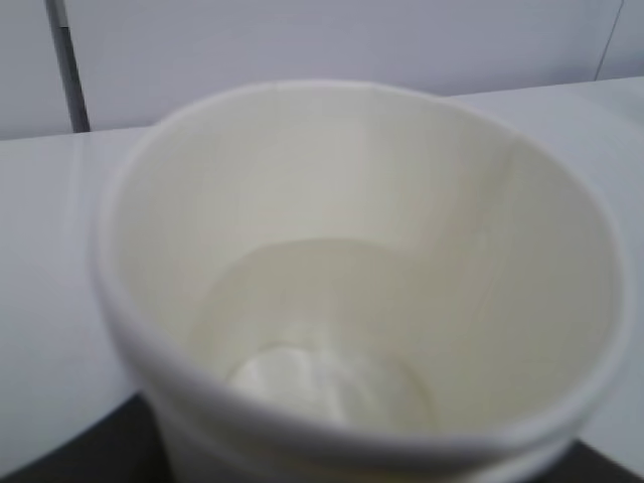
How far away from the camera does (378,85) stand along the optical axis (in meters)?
0.34

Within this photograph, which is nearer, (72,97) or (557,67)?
(72,97)

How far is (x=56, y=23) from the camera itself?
24.2 cm

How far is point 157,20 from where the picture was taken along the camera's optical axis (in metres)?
0.26

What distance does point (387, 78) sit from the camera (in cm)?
33.6

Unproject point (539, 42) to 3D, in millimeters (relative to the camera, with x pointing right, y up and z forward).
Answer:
(163, 137, 374)

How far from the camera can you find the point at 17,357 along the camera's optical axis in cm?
14.1

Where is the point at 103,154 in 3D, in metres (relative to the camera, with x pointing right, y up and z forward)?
(-0.108, 0.035, 0.246)

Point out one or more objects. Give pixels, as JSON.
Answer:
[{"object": "cup", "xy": [352, 201]}]

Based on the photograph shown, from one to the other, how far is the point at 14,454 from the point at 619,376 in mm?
165

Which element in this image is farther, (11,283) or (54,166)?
(54,166)

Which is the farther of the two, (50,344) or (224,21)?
(224,21)

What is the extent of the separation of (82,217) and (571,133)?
27.9 cm

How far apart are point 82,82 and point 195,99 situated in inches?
2.32

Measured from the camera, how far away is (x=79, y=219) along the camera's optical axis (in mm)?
198

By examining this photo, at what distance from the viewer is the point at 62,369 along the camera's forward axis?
13.8 centimetres

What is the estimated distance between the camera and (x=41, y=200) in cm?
20.8

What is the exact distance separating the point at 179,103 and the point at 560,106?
25.7 centimetres
